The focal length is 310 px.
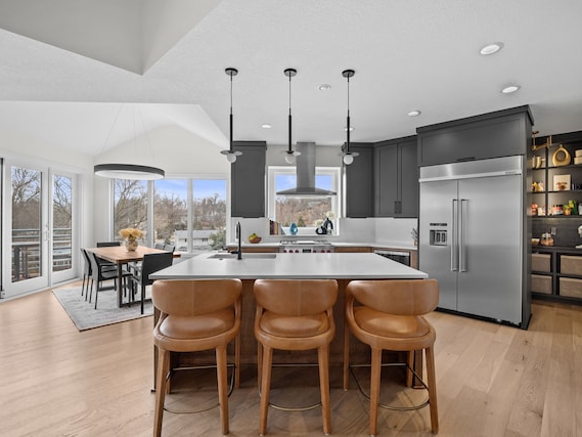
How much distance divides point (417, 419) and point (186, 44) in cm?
292

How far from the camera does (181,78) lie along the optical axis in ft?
9.10

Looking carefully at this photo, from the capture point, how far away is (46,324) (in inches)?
143

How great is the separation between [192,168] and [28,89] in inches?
146

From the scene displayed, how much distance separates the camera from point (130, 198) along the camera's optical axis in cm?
677

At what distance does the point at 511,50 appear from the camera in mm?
2264

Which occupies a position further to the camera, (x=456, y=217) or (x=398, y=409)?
(x=456, y=217)

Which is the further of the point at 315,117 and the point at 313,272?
the point at 315,117

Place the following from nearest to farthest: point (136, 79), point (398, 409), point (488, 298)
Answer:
1. point (398, 409)
2. point (136, 79)
3. point (488, 298)

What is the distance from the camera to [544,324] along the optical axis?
11.6 feet

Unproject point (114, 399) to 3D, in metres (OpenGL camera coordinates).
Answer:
(-1.20, -1.23, -2.12)

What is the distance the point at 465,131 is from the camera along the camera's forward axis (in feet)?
12.5

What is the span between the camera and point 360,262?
2.57 metres

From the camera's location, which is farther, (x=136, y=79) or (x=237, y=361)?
(x=136, y=79)

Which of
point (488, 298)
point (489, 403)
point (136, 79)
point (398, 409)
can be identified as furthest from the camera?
point (488, 298)

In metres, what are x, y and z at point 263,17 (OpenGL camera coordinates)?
(-0.17, 1.26, -1.94)

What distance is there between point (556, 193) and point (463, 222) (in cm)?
218

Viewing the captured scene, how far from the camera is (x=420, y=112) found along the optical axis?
3662 mm

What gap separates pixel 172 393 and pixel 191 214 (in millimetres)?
4909

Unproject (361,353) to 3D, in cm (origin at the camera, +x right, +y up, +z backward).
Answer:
(55, -105, -239)

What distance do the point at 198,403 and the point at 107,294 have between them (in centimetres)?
376

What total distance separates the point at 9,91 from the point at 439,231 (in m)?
4.95

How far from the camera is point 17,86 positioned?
2.90 meters
